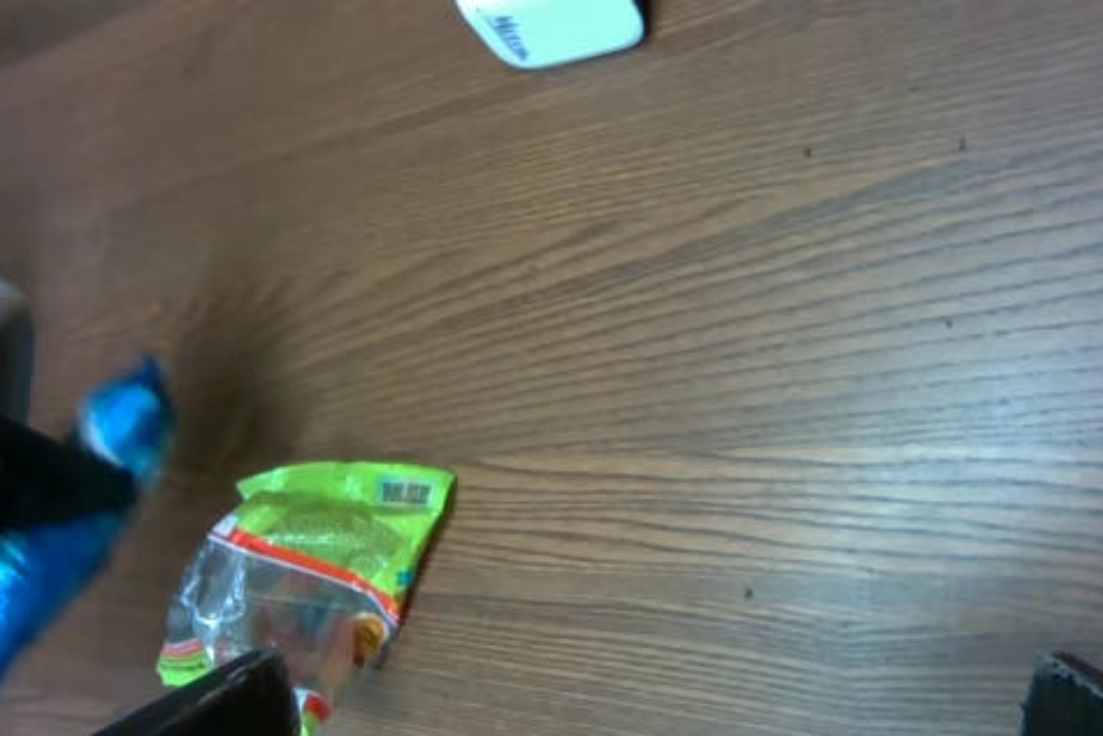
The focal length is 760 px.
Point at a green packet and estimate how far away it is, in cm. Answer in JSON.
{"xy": [298, 579], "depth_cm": 38.0}
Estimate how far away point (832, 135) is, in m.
0.341
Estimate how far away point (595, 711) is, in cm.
35.9
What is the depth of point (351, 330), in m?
0.457
